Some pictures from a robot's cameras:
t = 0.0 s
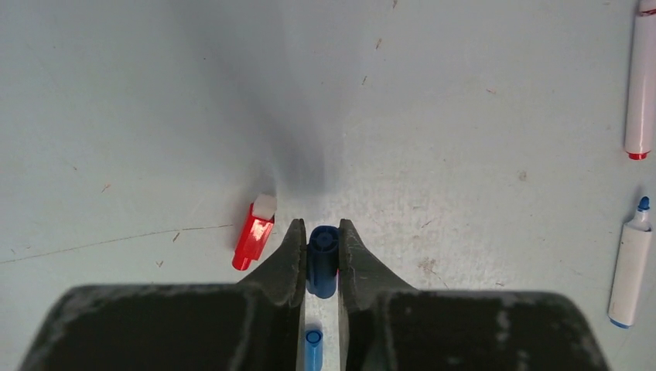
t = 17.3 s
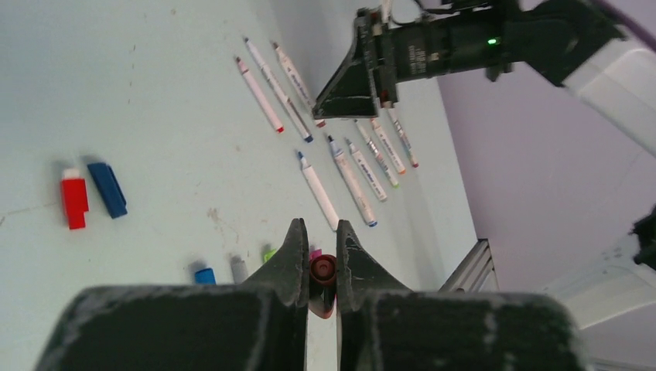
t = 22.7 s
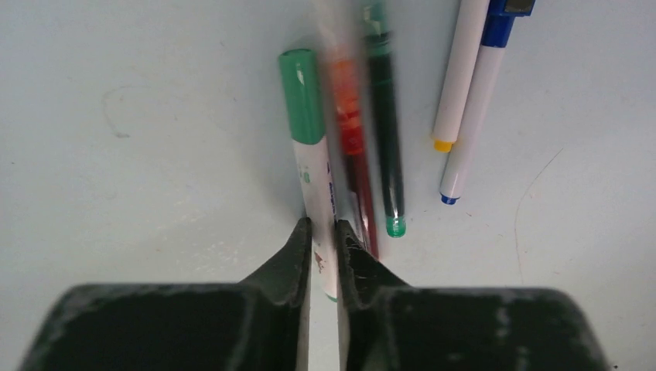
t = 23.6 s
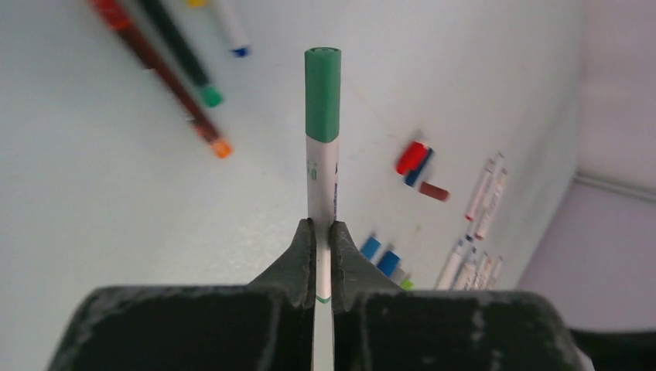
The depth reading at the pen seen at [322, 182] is 5 inches.
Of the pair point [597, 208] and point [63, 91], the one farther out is point [597, 208].
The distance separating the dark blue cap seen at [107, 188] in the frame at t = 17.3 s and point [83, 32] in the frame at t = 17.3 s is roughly 5 inches.
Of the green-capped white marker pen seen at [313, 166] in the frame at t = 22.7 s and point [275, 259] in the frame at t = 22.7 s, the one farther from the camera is the green-capped white marker pen seen at [313, 166] in the frame at t = 22.7 s.
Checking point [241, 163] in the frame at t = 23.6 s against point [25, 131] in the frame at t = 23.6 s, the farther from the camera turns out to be point [241, 163] in the frame at t = 23.6 s.
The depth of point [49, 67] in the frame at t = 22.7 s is 4 inches.
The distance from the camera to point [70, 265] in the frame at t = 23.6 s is 6 inches.
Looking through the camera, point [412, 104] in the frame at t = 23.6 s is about 12 inches away.
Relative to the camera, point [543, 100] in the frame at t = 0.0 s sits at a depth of 6 inches.
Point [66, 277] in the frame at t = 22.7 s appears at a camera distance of 5 inches.
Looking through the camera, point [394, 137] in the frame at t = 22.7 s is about 5 inches away.
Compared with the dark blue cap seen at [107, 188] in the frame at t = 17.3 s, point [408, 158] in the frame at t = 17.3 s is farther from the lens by 14 inches.
